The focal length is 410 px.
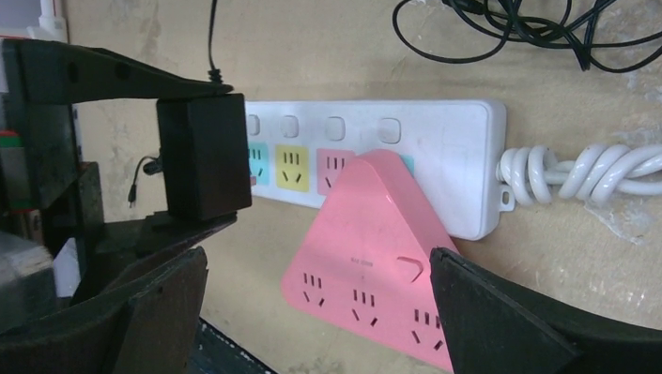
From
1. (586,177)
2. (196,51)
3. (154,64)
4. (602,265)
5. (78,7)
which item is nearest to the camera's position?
(586,177)

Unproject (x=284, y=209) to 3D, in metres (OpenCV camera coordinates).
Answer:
(-0.042, 0.020, 0.366)

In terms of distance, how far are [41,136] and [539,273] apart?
256mm

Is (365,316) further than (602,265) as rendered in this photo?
Yes

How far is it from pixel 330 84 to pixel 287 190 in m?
0.087

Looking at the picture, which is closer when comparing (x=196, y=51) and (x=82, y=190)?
(x=82, y=190)

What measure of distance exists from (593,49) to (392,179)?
120mm

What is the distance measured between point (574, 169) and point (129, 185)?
1.739 feet

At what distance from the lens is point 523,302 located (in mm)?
89

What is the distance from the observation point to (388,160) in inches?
9.30

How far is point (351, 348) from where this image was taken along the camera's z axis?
34.3cm

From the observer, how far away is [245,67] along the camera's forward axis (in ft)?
1.201

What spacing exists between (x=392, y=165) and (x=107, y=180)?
0.511 m

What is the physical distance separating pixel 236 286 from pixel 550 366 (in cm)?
39.4

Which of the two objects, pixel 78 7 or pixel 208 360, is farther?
pixel 78 7

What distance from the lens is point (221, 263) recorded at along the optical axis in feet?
1.459

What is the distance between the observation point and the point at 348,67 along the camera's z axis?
0.975 ft

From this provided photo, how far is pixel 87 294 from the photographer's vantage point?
0.173 m

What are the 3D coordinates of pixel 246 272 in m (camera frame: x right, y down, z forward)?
(-0.087, 0.088, 0.417)

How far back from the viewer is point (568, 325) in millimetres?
73

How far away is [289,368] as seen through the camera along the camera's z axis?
401mm

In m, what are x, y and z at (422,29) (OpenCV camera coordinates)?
(0.058, -0.100, 0.258)

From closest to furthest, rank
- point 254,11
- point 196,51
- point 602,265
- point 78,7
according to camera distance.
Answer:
point 602,265 < point 254,11 < point 196,51 < point 78,7
